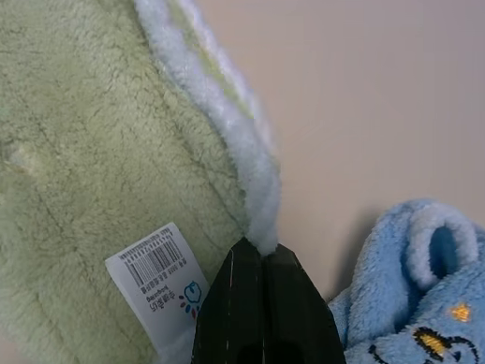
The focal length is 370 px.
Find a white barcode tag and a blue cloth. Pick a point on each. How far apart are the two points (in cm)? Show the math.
White barcode tag: at (157, 278), depth ≈ 12.5 cm
Blue cloth: at (420, 317), depth ≈ 12.2 cm
Gap across the image ≈ 8.9 cm
Depth gap = 12.5 - 12.2 = 0.3 cm
Total distance = √(gap across the image² + depth gap²) = √(8.9² + 0.3²) = 8.9 cm
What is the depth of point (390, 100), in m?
0.177
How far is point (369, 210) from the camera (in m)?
0.167
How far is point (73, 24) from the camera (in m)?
0.131
